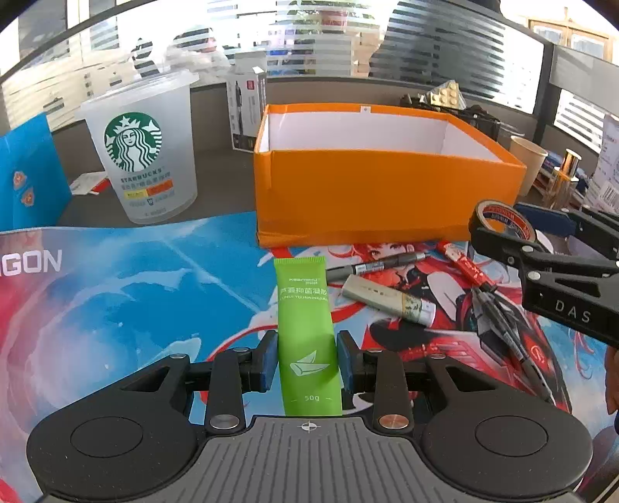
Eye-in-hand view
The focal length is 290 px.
Is it false that the green tube @ (305, 329) is closer to the camera than the beige tube @ (387, 300)?
A) yes
B) no
=> B
With x growing to the right, is centre_x minus the red pen @ (466, 269)'s x less than zero?
A) yes
B) no
=> A
From this camera angle, which side of the red pen @ (466, 269) should you avoid searching to find the green tube @ (305, 329): left or right?
A) left
B) right
=> B
